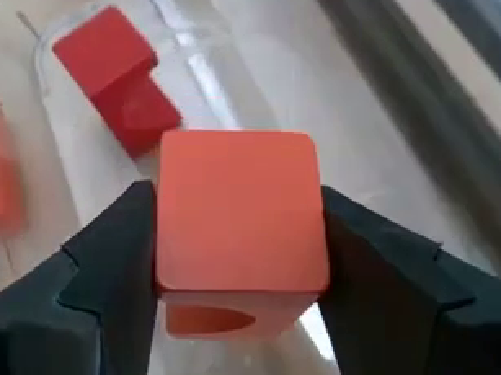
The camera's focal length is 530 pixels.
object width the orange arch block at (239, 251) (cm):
3
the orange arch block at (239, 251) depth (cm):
9
